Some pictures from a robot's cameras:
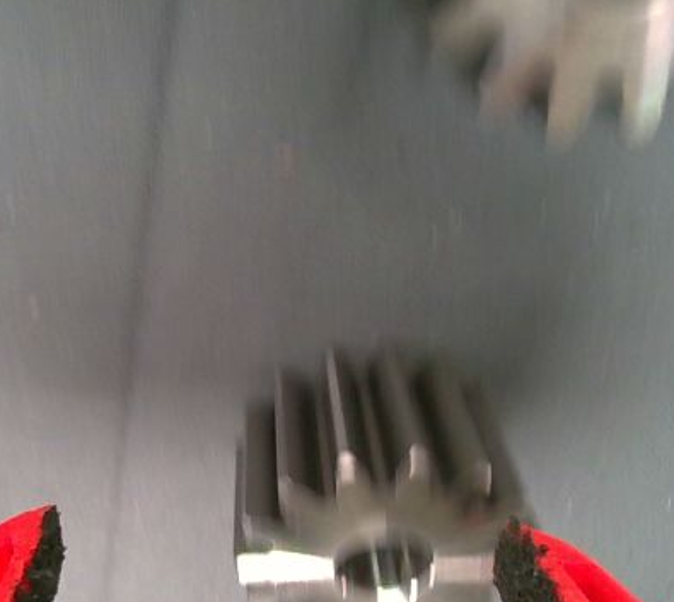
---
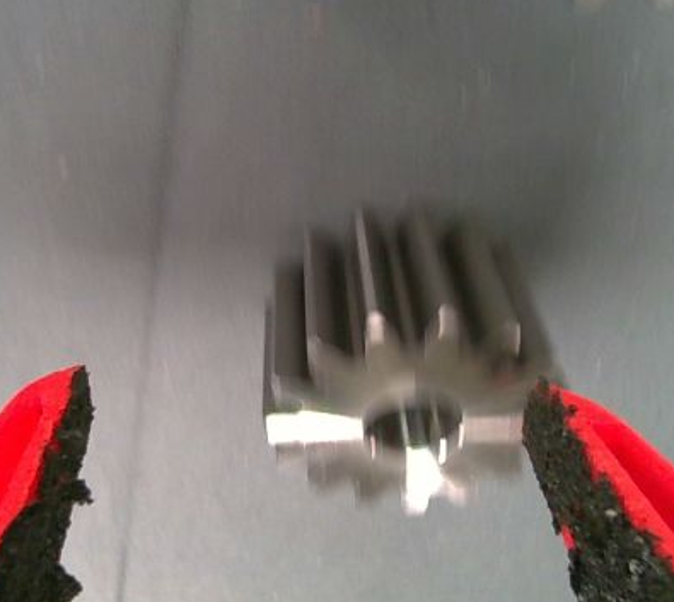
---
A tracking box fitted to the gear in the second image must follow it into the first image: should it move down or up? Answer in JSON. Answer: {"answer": "down"}
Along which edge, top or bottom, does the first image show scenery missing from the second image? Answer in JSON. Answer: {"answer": "top"}
